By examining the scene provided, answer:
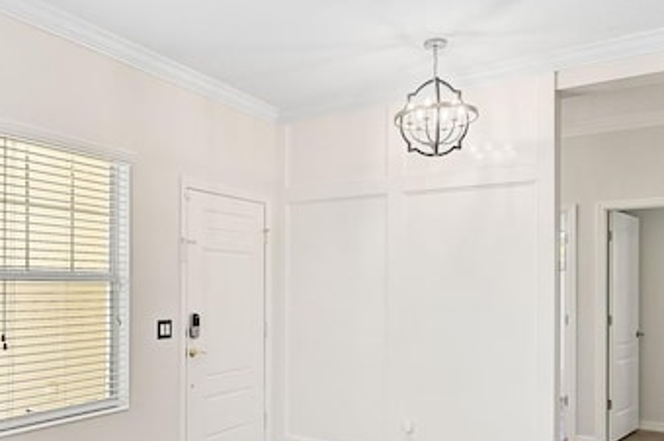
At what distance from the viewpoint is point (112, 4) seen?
3136mm

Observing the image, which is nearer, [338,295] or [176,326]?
[176,326]

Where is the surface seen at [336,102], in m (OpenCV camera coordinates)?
(0.02, -0.87, 4.71)

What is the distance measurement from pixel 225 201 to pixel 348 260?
40.5 inches

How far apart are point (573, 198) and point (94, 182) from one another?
165 inches

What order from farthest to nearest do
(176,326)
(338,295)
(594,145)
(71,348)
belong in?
1. (594,145)
2. (338,295)
3. (176,326)
4. (71,348)

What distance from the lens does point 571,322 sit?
5563 millimetres

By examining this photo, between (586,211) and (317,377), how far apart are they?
9.31 ft

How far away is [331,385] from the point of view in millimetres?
4615

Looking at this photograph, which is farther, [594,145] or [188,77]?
[594,145]

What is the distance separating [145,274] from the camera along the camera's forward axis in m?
3.66

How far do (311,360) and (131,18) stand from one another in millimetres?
2772

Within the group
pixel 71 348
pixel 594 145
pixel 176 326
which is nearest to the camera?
pixel 71 348

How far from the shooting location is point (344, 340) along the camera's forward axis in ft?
15.1

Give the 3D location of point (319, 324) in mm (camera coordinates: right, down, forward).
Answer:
(-110, 829, 4715)

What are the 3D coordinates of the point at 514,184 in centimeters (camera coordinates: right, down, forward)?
(115, -21, 407)

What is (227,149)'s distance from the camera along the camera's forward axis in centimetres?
447

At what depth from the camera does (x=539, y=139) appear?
4.03 m

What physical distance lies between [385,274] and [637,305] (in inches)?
125

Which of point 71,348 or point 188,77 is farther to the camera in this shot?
point 188,77

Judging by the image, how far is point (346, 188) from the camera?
15.3 ft

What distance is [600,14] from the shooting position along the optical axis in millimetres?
3464

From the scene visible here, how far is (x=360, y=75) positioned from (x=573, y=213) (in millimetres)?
2605
